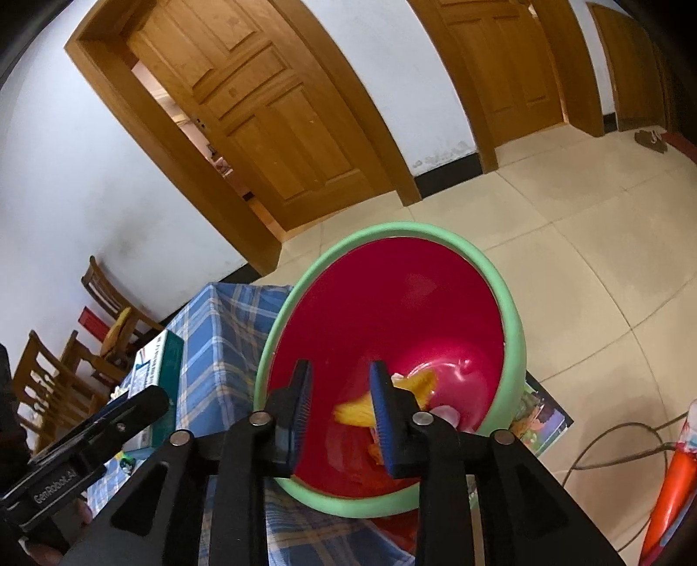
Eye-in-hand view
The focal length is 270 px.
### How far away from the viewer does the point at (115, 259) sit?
Depth: 133.6 cm.

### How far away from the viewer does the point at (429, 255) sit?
Depth: 23.6 cm.

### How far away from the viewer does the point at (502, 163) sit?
Depth: 106.0 cm.

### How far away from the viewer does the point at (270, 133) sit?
Depth: 120.2 cm.

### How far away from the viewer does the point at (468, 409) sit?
Depth: 32.6 cm.

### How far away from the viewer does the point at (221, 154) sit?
Depth: 131.1 cm.

